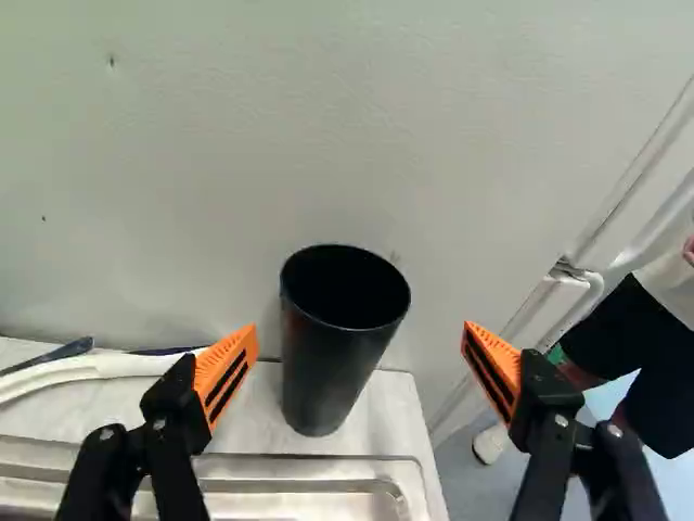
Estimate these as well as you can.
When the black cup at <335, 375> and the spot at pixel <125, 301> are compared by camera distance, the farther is the spot at pixel <125, 301>.
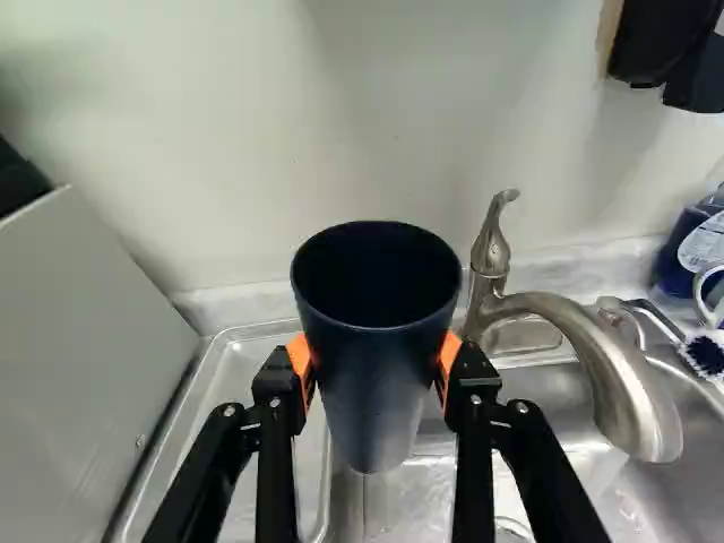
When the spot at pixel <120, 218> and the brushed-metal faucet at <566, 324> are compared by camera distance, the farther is the spot at pixel <120, 218>.
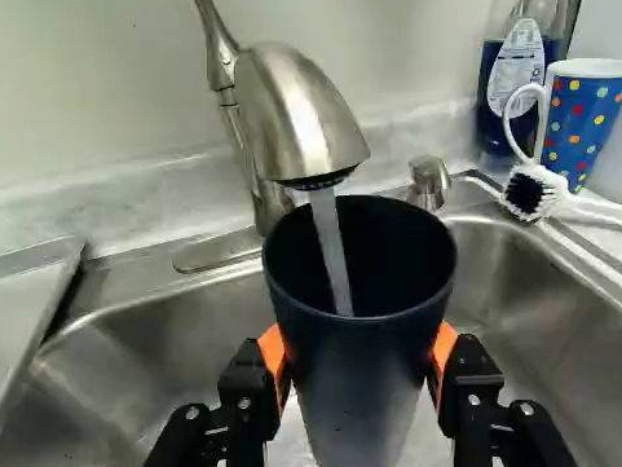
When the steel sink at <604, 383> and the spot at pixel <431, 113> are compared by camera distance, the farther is the spot at pixel <431, 113>.
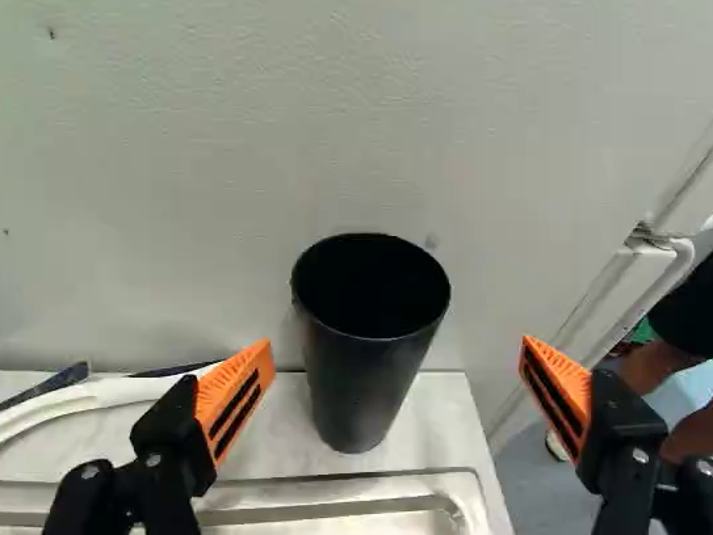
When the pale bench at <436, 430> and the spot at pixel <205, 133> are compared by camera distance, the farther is the pale bench at <436, 430>.
